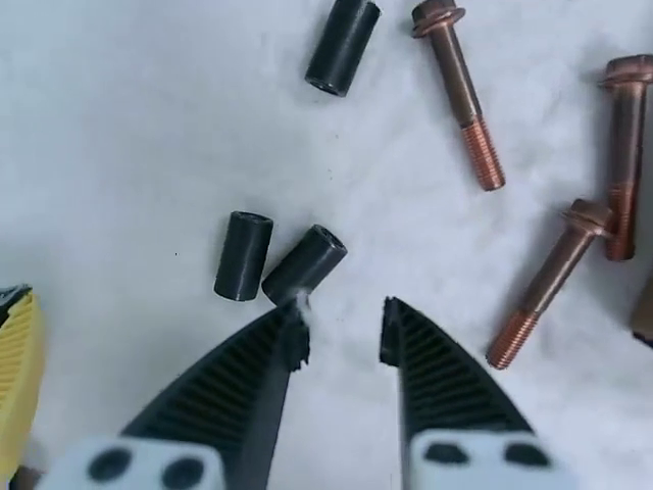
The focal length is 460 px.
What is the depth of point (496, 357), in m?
0.190
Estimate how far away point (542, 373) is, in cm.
19.5
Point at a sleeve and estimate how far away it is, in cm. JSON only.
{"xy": [304, 265], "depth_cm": 18.2}
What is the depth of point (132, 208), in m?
0.202
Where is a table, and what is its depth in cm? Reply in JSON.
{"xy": [123, 123], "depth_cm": 19.8}
